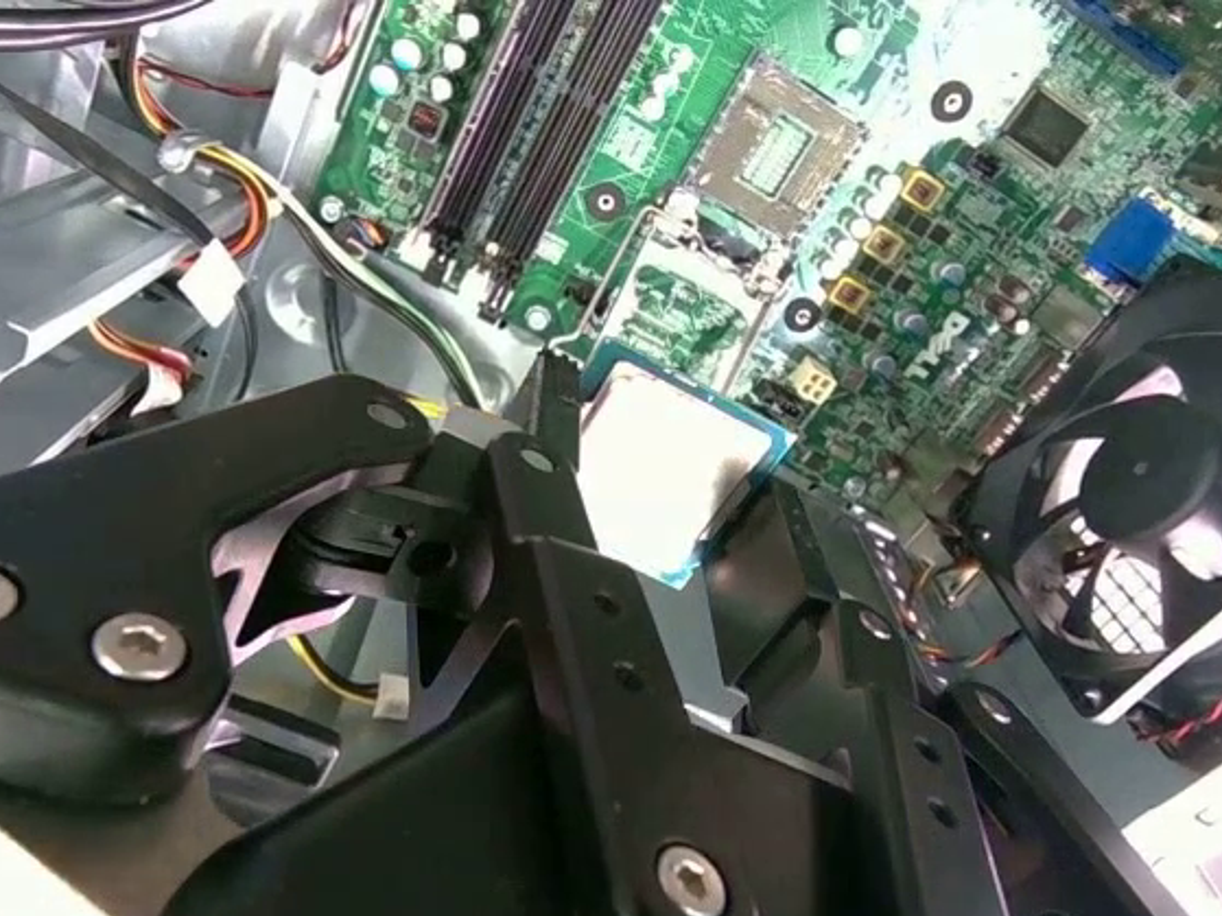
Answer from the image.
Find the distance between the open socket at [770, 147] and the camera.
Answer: 258 millimetres.
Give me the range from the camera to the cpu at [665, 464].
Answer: 153 millimetres.
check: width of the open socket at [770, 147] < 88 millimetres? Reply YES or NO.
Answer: YES.
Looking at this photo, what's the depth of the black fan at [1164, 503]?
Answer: 199 millimetres.
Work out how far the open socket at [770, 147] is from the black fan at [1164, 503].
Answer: 146 millimetres.
